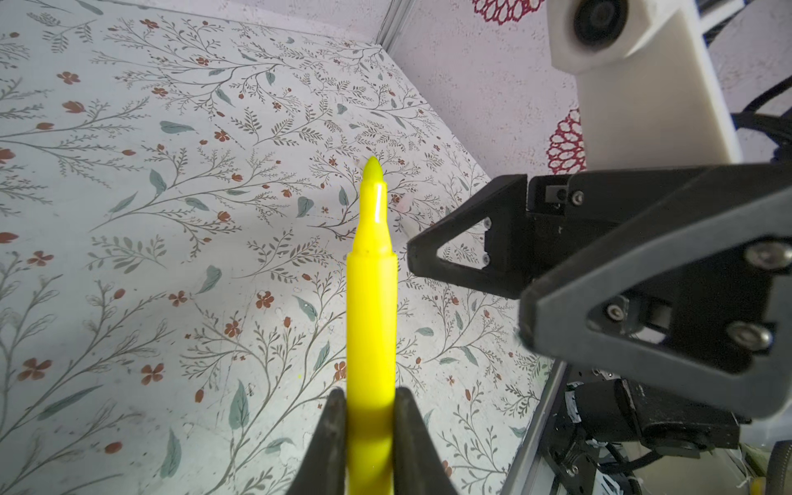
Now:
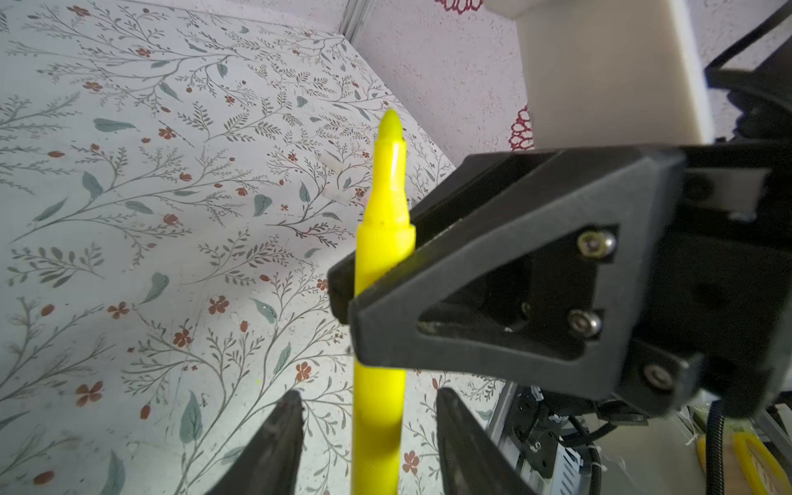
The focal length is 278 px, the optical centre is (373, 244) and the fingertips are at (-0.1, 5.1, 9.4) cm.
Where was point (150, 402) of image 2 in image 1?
[203, 387]
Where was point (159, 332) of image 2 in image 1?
[212, 322]
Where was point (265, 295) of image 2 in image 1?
[306, 294]
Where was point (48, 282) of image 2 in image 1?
[120, 268]
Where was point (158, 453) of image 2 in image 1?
[210, 436]
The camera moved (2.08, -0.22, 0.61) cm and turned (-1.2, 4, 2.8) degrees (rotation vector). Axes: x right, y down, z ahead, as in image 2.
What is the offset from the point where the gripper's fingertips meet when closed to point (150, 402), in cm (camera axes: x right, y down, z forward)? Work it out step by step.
Same point in image 1: (203, 387)
Lens distortion: small
With the camera's turn undone = (203, 387) rotated by (1.2, -4, -2.8) degrees = (185, 395)
Shift in x = 185 − 150 = 35 px
Pixels from centre = 185 − 373 = -188 px
Depth = (focal length × move right − pixels from centre × move ahead) / shift = (278 × 2.08 − (-188) × 0.61) / 35 = (578.24 − (-114.68)) / 35 = 692.92 / 35 = 19.8 cm
Right of the camera ≈ -15.8 cm
Down from the camera ≈ 10.6 cm
From the fingertips = (right, down, depth) − fingertips = (-15.8, 10.6, 19.8) − (-0.1, 5.1, 9.4) = (-15.7, 5.5, 10.4) cm
If I closed now, would that point be between the fingertips? no
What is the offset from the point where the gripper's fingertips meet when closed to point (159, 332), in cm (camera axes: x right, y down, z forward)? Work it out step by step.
Same point in image 1: (212, 322)
Lens distortion: small
With the camera's turn undone = (212, 322) rotated by (1.2, -4, -2.8) degrees = (190, 328)
Shift in x = 190 − 159 = 31 px
Pixels from centre = 190 − 373 = -183 px
Depth = (focal length × move right − pixels from centre × move ahead) / shift = (278 × 2.08 − (-183) × 0.61) / 31 = (578.24 − (-111.63)) / 31 = 689.87 / 31 = 22.3 cm
Right of the camera ≈ -17.1 cm
Down from the camera ≈ 6.6 cm
From the fingertips = (right, down, depth) − fingertips = (-17.1, 6.6, 22.3) − (-0.1, 5.1, 9.4) = (-17.0, 1.5, 12.9) cm
If I closed now, would that point be between the fingertips? no
